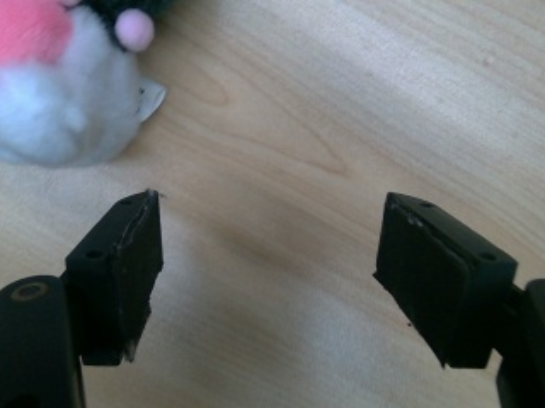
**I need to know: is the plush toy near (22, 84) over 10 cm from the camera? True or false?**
False

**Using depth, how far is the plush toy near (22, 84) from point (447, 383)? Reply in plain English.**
Best guess: 17.0 cm.

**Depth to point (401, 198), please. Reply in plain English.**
9.9 cm.

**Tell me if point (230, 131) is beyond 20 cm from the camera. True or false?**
False

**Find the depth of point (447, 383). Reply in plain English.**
Maybe 14.9 cm.

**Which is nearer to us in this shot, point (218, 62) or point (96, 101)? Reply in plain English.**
That would be point (96, 101).

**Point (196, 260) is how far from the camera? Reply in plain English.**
Close to 13.4 cm.

